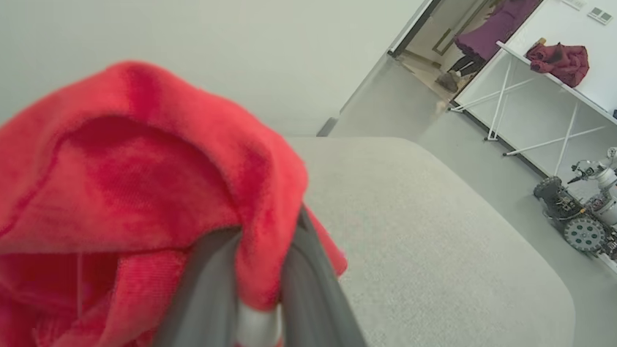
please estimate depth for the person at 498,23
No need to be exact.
roughly 12 feet
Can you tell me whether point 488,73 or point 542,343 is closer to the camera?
point 542,343
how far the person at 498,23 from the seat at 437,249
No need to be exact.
roughly 12 feet
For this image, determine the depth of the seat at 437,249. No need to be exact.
roughly 2 feet
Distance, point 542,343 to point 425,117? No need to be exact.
roughly 9 feet
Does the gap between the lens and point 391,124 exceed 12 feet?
nope
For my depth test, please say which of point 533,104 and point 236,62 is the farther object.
point 533,104
